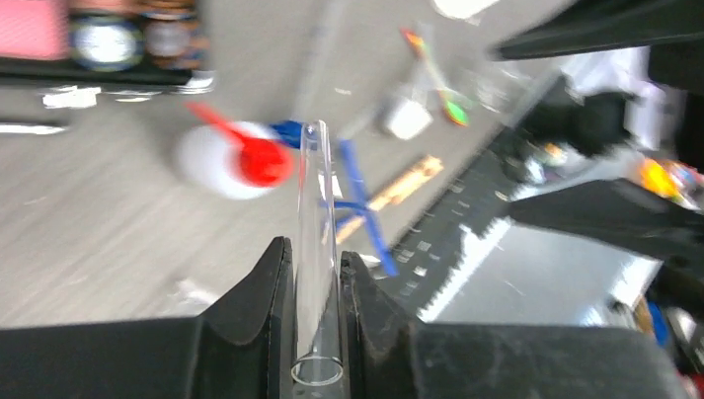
Operator: At what distance from the camera does the spot at pixel (501, 103) appear?
Robot: 24.9in
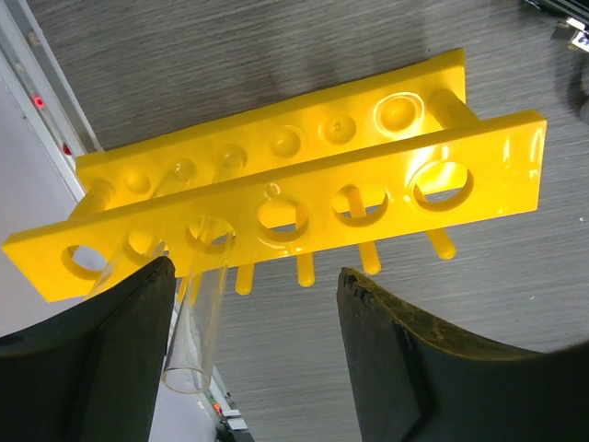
Operator: At what distance from the camera does the spot at pixel (460, 295) appear?
Robot: 12.5in
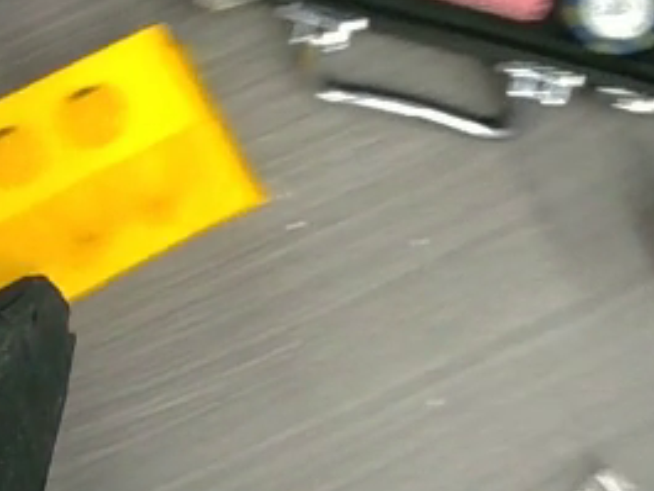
Operator: At what distance from the camera does the spot at pixel (161, 388) appear?
Robot: 19.0in
